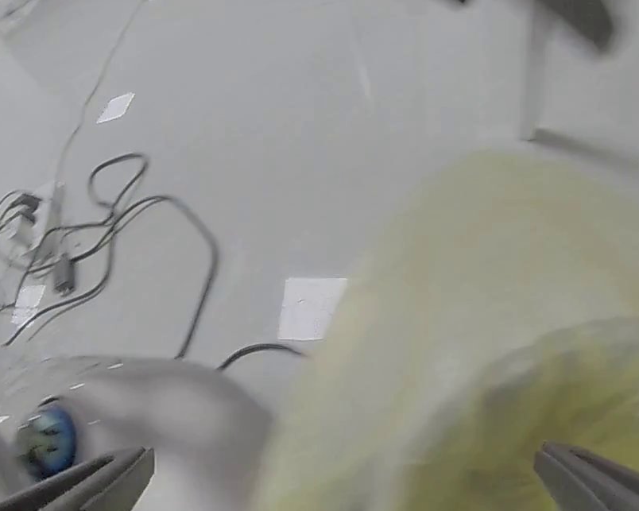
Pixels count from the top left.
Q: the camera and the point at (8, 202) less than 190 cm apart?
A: yep
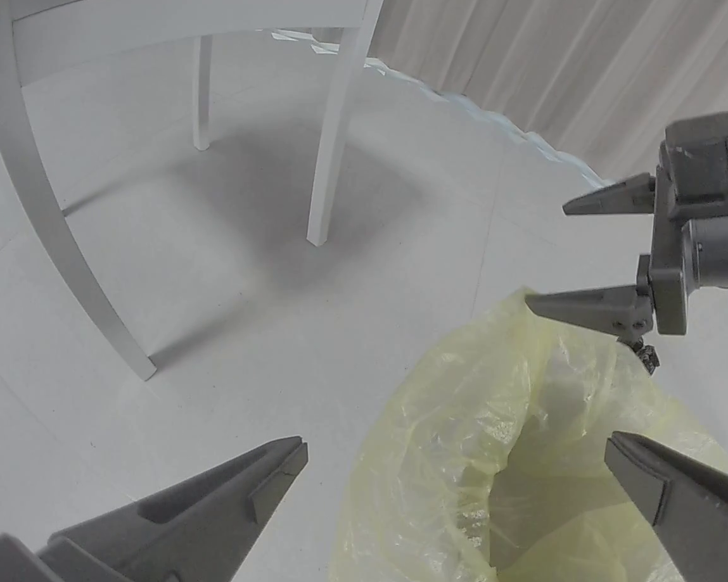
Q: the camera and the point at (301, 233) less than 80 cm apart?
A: yep
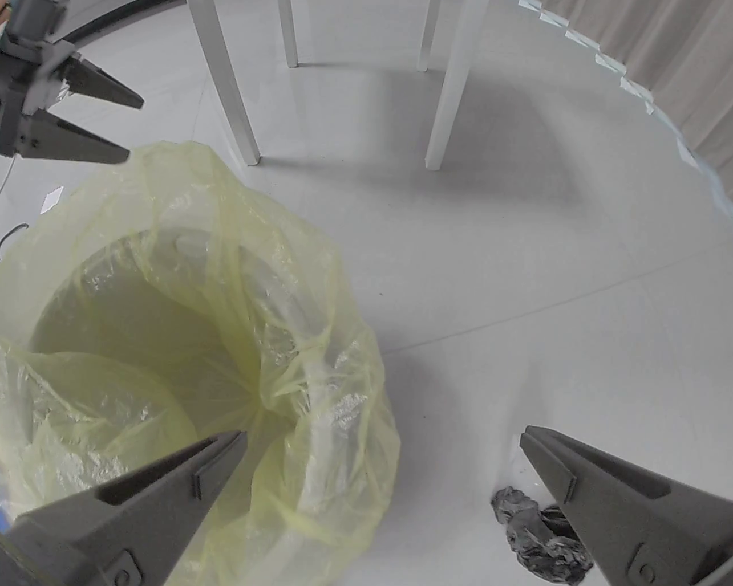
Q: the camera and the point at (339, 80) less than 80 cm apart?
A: yep
